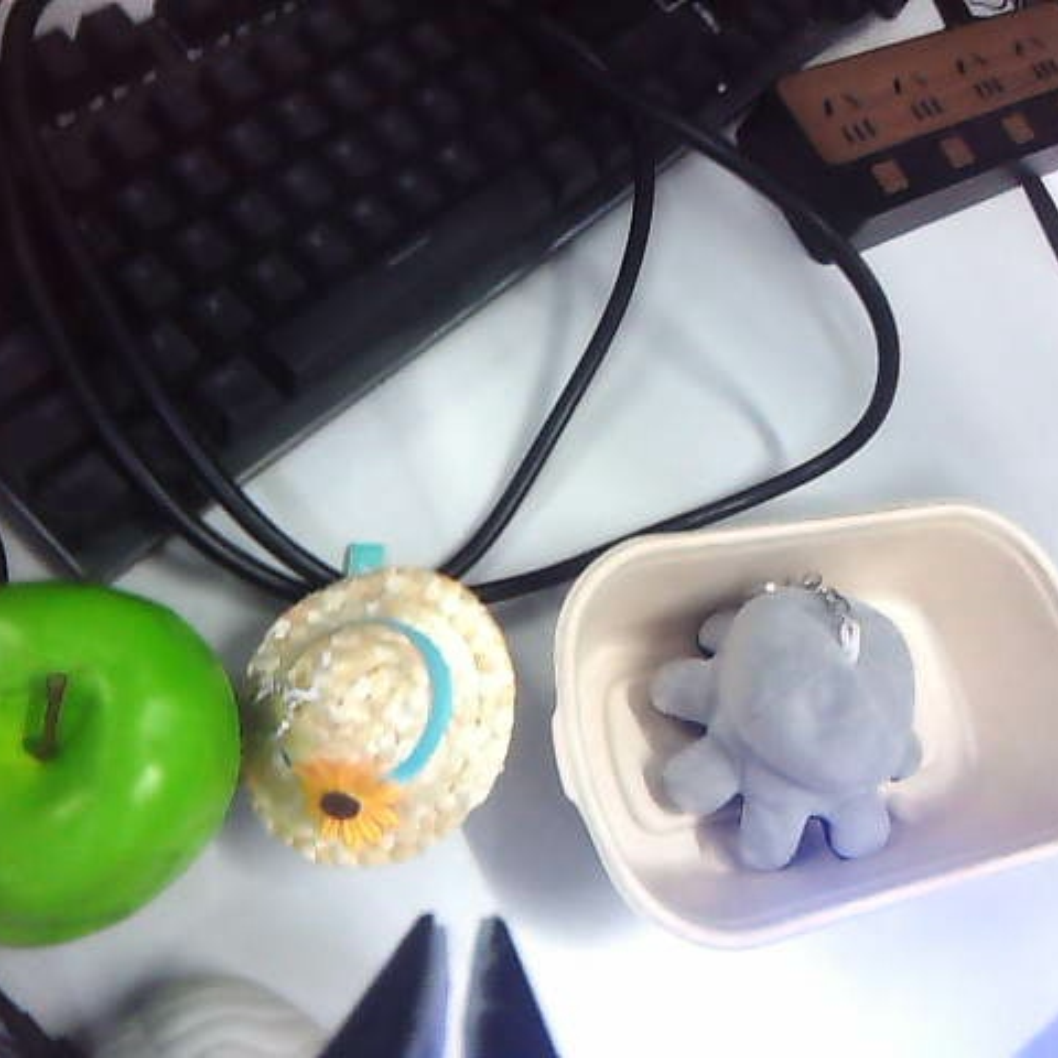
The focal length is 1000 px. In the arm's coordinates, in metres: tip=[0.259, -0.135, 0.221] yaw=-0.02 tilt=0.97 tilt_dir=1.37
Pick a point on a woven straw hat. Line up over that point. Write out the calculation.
Woven straw hat: pixel (380, 710)
Going straight down, the gripper lands at: (323, 974)
Offset right in the image ≈ 0.002 m
Offset up in the image ≈ 0.054 m
Image right, in the arm's axes = (cos(yaw), sin(yaw)) = (cos(-0.02), sin(-0.02)) = (1.000, -0.020)
Image up, in the arm's axes = (-sin(yaw), cos(yaw)) = (0.020, 1.000)
Move = offset right × image right + offset up × image up = 0.002 × (1.000, -0.020) + 0.054 × (0.020, 1.000) = (0.003, 0.054) m
Target = tip + move = (0.259, -0.135) + (0.003, 0.054) = (0.262, -0.081) m
Distance to move = √(0.003² + 0.054²) = 0.054 m
Lined up before the move (within 0.02 m)? 0.054 ≥ 0.02, so no
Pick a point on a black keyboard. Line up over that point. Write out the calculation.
Black keyboard: pixel (274, 201)
Going straight down, the gripper lands at: (323, 974)
Offset right in the image ≈ -0.042 m
Offset up in the image ≈ 0.210 m
Image right, in the arm's axes = (cos(yaw), sin(yaw)) = (cos(-0.02), sin(-0.02)) = (1.000, -0.020)
Image up, in the arm's axes = (-sin(yaw), cos(yaw)) = (0.020, 1.000)
Move = offset right × image right + offset up × image up = -0.042 × (1.000, -0.020) + 0.210 × (0.020, 1.000) = (-0.038, 0.211) m
Target = tip + move = (0.259, -0.135) + (-0.038, 0.211) = (0.221, 0.076) m
Distance to move = √((-0.038)² + 0.211²) = 0.214 m
Lined up before the move (within 0.02 m)? 0.214 ≥ 0.02, so no
